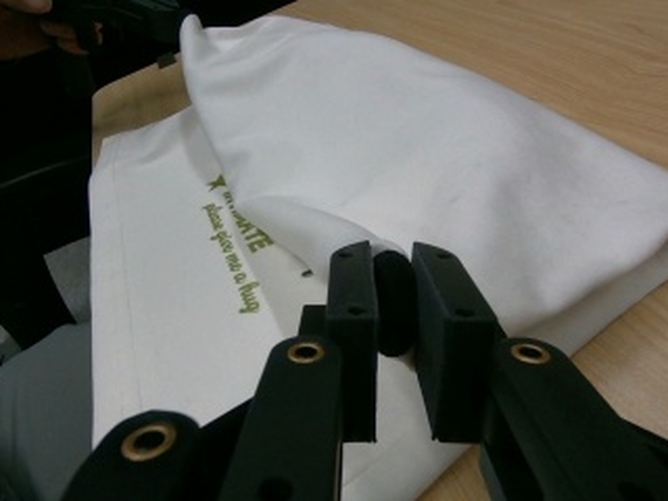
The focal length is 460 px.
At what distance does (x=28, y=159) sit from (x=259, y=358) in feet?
1.401

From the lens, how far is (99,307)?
22.0 cm

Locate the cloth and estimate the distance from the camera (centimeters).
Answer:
(408, 134), 19.7 centimeters

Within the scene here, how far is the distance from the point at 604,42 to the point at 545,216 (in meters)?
0.187

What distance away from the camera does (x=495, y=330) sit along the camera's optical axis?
2.85 inches

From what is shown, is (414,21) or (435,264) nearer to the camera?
(435,264)

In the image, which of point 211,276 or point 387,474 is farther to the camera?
point 211,276

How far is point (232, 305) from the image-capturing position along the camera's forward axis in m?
0.194

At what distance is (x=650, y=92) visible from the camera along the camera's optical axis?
0.717 ft

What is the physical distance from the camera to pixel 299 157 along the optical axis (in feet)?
0.734

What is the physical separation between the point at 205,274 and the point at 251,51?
16.7cm

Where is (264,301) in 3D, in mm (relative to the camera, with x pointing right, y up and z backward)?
(-29, -21, -190)

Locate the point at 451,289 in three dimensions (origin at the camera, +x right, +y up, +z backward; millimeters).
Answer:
(21, -7, -82)

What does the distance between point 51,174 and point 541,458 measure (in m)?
0.499

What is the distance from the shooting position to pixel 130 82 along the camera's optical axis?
0.505 m

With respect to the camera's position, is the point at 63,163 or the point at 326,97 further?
the point at 63,163

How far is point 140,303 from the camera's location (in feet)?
0.700

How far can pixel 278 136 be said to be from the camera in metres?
0.240
